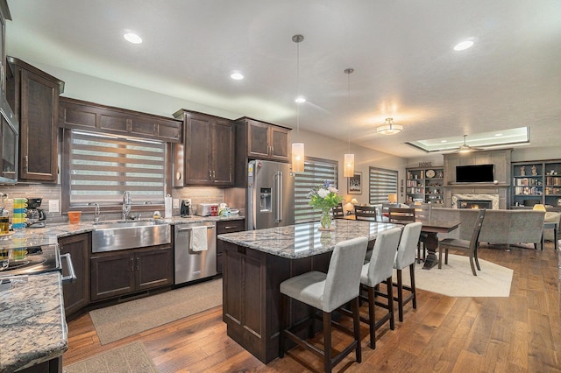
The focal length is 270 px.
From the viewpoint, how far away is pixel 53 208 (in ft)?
10.2

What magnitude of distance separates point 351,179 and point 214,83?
5228mm

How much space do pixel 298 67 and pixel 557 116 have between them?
5.35 m

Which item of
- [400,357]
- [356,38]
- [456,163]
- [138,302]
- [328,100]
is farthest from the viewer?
[456,163]

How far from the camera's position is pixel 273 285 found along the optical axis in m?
2.04

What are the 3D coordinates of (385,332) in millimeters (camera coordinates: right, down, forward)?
(968, 1348, 2469)

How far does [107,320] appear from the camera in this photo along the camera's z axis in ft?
8.71

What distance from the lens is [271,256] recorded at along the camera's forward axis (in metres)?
2.02

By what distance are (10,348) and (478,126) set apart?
7477mm

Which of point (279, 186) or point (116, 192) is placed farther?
point (279, 186)

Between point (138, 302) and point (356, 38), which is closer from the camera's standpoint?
point (356, 38)

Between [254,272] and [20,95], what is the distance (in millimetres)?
2697

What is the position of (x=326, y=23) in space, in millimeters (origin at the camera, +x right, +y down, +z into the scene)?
(404, -1435, 2346)

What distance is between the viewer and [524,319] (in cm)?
270

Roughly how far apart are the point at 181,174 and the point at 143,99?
1205mm

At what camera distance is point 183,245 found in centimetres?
352

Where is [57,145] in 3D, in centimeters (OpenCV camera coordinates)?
(-239, -44, 287)

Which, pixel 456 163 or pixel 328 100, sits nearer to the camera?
pixel 328 100

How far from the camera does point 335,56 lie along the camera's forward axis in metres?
2.92

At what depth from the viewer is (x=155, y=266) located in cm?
328

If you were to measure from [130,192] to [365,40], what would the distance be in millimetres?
3452

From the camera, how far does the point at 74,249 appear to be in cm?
262

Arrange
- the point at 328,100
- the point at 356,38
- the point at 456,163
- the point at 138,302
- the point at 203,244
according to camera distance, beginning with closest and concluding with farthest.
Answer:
the point at 356,38 < the point at 138,302 < the point at 203,244 < the point at 328,100 < the point at 456,163
